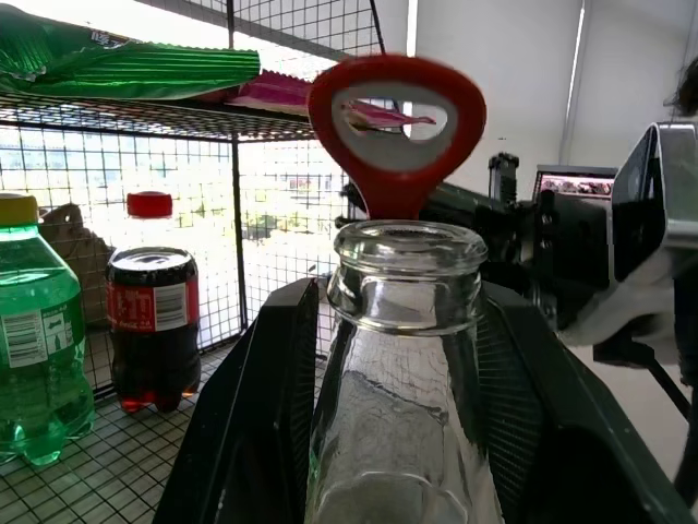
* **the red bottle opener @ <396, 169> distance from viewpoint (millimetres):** 98
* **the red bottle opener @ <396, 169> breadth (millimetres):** 33
